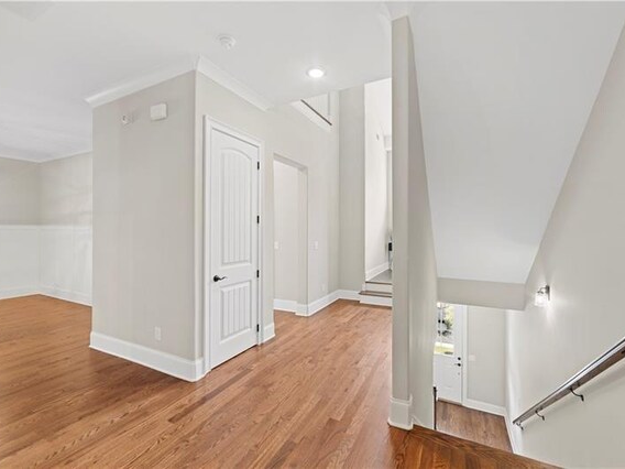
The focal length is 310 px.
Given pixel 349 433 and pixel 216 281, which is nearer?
pixel 349 433

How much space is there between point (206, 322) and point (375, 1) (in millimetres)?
2876

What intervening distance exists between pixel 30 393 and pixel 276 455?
88.5 inches

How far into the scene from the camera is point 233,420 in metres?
2.25

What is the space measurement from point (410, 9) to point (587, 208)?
6.15ft

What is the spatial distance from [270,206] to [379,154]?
447cm

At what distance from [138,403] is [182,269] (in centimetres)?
110

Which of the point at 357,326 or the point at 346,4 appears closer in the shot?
the point at 346,4

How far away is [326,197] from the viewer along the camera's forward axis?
221 inches

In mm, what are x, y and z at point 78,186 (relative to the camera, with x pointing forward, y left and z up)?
(5977, 4386, 898)

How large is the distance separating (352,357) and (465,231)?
6.72 feet

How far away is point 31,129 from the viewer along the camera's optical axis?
4723 mm

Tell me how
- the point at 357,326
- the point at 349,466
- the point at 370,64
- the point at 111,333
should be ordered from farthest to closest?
1. the point at 357,326
2. the point at 111,333
3. the point at 370,64
4. the point at 349,466

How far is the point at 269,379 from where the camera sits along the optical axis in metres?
2.85

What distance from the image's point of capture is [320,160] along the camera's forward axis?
5.36 meters

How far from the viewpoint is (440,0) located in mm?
2067

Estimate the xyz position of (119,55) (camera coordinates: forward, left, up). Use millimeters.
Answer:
(2762, 1677, 1556)

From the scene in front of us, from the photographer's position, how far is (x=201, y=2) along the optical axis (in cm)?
213

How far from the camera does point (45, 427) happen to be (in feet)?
7.15

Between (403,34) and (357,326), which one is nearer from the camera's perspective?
(403,34)

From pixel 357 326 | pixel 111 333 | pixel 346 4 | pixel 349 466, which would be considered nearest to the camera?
pixel 349 466

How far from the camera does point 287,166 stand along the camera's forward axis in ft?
18.1

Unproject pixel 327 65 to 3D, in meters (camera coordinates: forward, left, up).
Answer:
(2.85, -0.14, 1.54)
